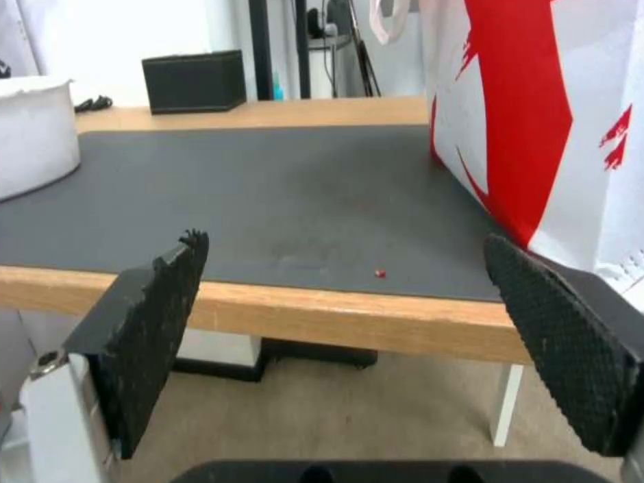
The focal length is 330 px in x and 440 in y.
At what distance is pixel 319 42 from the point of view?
1.923 m

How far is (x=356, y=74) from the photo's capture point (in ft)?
9.599

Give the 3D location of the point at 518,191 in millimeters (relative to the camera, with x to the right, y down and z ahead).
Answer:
(136, -26, 230)

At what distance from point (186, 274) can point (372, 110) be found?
647 mm

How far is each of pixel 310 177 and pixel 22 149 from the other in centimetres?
34.7

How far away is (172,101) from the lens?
794mm

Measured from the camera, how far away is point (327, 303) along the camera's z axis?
0.246 m

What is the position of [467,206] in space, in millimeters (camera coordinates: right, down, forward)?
(147, -27, 338)

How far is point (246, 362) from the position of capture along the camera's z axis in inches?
48.18

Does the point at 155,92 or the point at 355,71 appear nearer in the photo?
the point at 155,92

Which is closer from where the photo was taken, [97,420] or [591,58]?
[97,420]

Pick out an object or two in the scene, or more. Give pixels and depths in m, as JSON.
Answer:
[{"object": "tiny red crumb", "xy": [379, 273], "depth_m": 0.264}, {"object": "dark mat", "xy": [266, 194], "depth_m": 0.389}]

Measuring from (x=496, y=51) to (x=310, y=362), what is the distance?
1163 millimetres

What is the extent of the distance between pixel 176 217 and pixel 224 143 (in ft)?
0.758

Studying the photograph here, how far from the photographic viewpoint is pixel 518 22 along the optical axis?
0.653 feet

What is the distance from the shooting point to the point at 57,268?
301 mm

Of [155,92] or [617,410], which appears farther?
[155,92]

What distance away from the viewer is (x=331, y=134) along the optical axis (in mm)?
563
